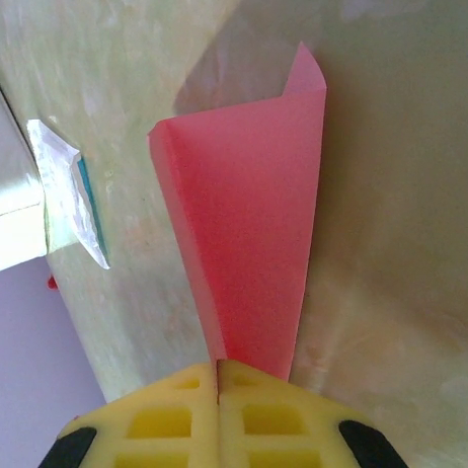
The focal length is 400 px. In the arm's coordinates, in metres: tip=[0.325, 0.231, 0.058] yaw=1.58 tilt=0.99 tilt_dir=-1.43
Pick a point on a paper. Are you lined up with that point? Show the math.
Paper: at (61, 164)
Where the gripper would land if lowered straight down: (345, 303)
Error right in the picture ≈ -0.252 m
Error up in the picture ≈ -0.036 m (measured in the arm's xy plane; from this camera angle, the point appears above the landing spot)
Picture right, in the arm's axes = (cos(yaw), sin(yaw)) = (cos(1.58), sin(1.58)) = (-0.009, 1.000)
Picture up, in the arm's axes = (-sin(yaw), cos(yaw)) = (-1.000, -0.009)
Move = error right * picture right + error up * picture up = -0.252 * (-0.009, 1.000) + (-0.036) * (-1.000, -0.009) = (0.038, -0.252) m
New position = tip + move = (0.325, 0.231) + (0.038, -0.252) = (0.363, -0.021) m
Length of the move = sqrt(0.038^2 + (-0.252)^2) = 0.255 m
Lined up (within 0.02 m)? 0.255 >= 0.02, so no
